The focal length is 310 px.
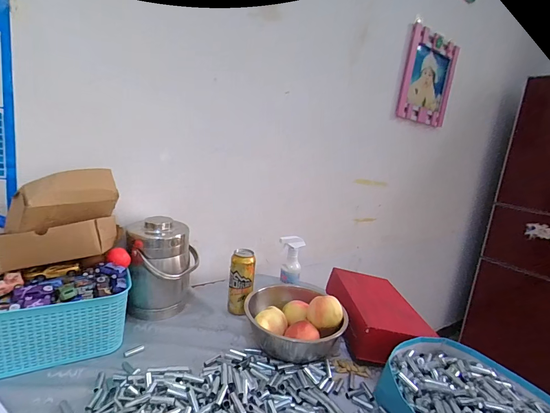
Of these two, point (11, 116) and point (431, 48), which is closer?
point (11, 116)

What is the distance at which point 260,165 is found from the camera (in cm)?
110.6

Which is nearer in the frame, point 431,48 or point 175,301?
point 175,301

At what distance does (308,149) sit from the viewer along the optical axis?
49.23 inches

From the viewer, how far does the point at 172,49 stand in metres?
0.833

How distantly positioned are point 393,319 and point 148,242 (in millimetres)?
627

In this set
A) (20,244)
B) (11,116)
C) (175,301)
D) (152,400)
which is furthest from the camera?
(175,301)

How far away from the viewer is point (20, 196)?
0.575 m

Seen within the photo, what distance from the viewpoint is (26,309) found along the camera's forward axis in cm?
54.8

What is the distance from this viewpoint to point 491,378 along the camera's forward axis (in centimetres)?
57.7

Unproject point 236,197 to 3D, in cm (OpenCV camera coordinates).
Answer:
(-12.8, -3.1, 105.7)

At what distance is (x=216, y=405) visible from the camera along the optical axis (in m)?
0.523

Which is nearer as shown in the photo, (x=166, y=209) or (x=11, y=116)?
(x=11, y=116)

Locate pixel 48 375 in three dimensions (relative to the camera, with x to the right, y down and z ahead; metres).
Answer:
(-0.420, 0.313, 0.581)

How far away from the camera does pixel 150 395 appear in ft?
1.711

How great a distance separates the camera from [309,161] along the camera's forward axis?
1258 mm

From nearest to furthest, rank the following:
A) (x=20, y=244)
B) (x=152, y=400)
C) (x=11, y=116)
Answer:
(x=152, y=400) < (x=20, y=244) < (x=11, y=116)

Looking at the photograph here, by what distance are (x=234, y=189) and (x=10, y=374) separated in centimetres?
69.5

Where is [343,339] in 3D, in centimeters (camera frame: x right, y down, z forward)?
(16.9, 32.9, 77.6)

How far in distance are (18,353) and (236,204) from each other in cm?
65.5

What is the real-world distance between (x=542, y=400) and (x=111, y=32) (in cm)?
117.0

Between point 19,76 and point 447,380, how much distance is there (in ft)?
3.343

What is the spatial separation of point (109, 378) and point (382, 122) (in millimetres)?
1262
